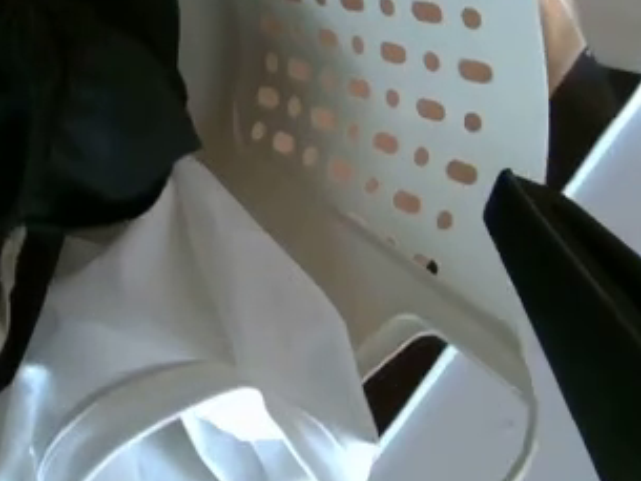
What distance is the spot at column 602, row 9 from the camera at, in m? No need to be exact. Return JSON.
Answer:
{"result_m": 0.84}
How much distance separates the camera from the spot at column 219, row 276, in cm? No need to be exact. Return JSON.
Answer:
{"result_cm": 42}
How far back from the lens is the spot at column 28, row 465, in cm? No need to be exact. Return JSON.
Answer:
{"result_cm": 29}
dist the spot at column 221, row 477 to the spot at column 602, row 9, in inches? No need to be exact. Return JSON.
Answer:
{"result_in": 28}
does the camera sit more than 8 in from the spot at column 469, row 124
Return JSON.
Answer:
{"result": true}
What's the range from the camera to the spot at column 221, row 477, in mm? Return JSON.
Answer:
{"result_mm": 359}
